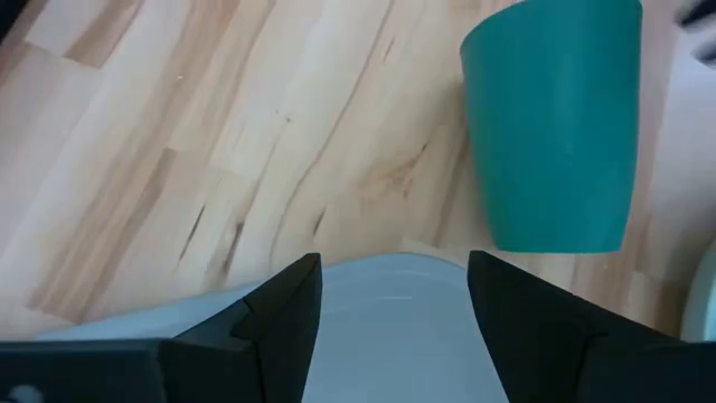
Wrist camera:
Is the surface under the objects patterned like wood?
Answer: Yes, it is.
Can you tell how far the spot at (64,316) is from the camera?
Answer: About 6.5 in from the camera.
Distance from camera to the spot at (302,218): does it exceed 4 in? (yes/no)
Answer: Yes
Between the cup @ (550,128) and the spot at (655,93), how much farther out is the latter?
Answer: Roughly 3.7 in.
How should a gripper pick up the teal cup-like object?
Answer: Close the jaws gently around its sides so it isn't squeezed out of shape or knocked over.
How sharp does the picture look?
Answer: Somewhat soft and slightly blurry.
